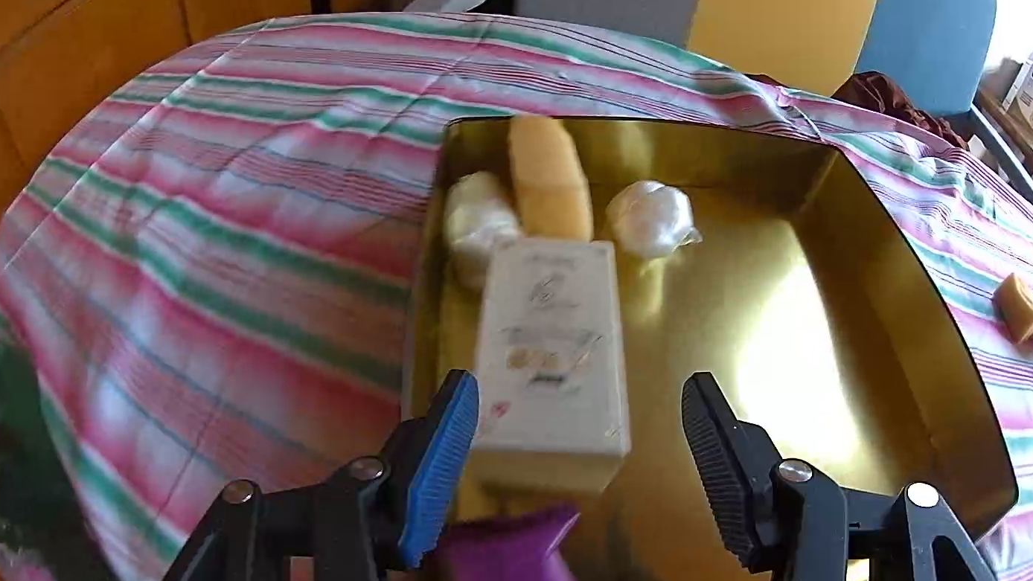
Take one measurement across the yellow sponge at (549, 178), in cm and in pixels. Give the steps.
Real size ≈ 3.6 cm
Endpoints: (512, 183), (584, 174)
Size in pixels = √((584 − 512)² + (183 − 174)²) = 73 px
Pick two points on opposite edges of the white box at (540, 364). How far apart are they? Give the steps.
Real size ≈ 5.1 cm
Endpoints: (474, 362), (625, 367)
Size in pixels = √((625 − 474)² + (367 − 362)²) = 151 px
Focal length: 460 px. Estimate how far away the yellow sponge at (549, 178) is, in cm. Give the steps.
Depth = focal length × real size ÷ size in pixels = 460 × 3.6 ÷ 73 = 22.7 cm
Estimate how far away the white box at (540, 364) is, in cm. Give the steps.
Depth = focal length × real size ÷ size in pixels = 460 × 5.1 ÷ 151 = 15.5 cm
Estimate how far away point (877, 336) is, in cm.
24.1
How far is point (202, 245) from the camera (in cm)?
21.9
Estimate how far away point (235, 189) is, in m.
0.25
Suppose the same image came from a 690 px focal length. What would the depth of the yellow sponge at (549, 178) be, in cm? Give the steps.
Depth = focal length × real size ÷ size in pixels = 690 × 3.6 ÷ 73 = 34.0 cm
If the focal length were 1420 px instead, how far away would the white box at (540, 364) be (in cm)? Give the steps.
Depth = focal length × real size ÷ size in pixels = 1420 × 5.1 ÷ 151 = 48.0 cm
